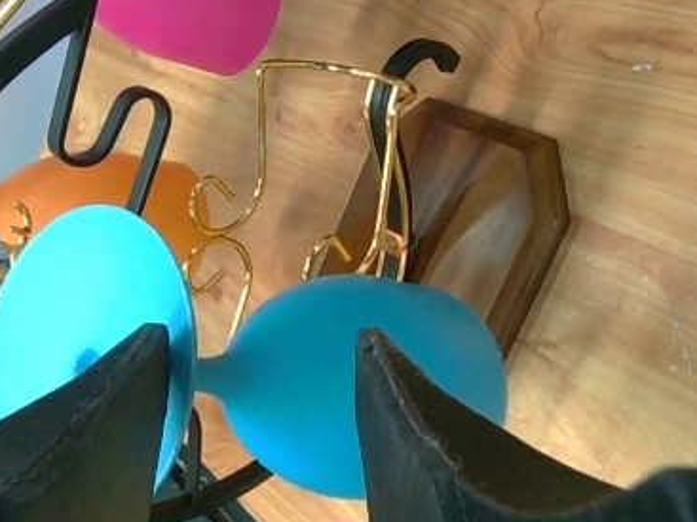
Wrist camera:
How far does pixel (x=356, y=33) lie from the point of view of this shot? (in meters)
0.502
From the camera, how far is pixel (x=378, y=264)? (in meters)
0.424
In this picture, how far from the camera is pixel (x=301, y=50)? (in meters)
0.534
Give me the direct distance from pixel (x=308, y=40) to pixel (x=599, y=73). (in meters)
0.220
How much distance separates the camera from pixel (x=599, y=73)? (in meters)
0.389
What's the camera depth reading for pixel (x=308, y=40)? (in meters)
0.530
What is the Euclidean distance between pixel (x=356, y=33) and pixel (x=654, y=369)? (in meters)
0.287
